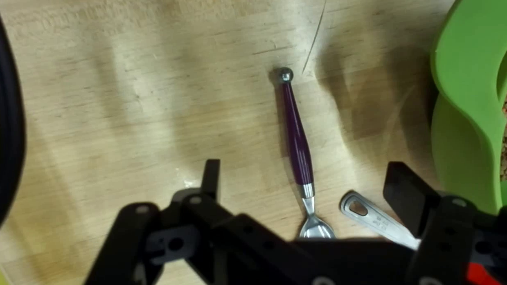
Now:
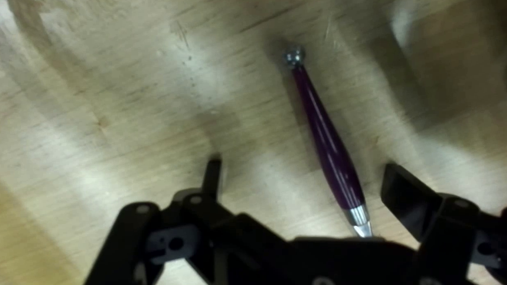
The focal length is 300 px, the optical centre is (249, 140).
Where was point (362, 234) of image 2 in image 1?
[307, 206]
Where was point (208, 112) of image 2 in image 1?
[220, 102]
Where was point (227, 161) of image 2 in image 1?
[225, 140]
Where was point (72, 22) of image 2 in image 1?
[141, 21]
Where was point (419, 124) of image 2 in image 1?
[351, 136]
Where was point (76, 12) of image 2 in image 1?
[146, 16]
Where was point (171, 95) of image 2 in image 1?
[197, 86]
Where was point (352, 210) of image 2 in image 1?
[304, 185]
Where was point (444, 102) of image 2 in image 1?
[366, 124]
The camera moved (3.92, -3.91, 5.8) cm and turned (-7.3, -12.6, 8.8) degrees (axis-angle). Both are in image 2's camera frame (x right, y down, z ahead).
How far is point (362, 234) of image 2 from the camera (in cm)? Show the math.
In image 1: (307, 206)
Lens distortion: small
Corrected for the turn = (307, 206) rotated by (7.3, 12.6, -8.8) degrees = (385, 155)
Disparity in y = 155 - 234 = -79 px
Pixels from centre = 155 - 140 = 15 px
Depth = (focal length · move down - pixels from centre · move ahead) / disparity = (300 · (-3.91) - 15 · 5.8) / (-79) = (-1173 - 87) / (-79) = -1260 / (-79) = 15.9 cm
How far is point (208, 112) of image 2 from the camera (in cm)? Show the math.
In image 1: (220, 102)
Lens distortion: small
Corrected for the turn = (220, 102) rotated by (7.3, 12.6, -8.8) degrees = (278, 62)
Disparity in x = 278 - 208 = 70 px
Pixels from centre = 278 - 249 = 29 px
Depth = (focal length · move right - pixels from centre · move ahead) / disparity = (300 · 3.92 - 29 · 5.8) / 70 = (1176 - 168.2) / 70 = 1007.8 / 70 = 14.4 cm
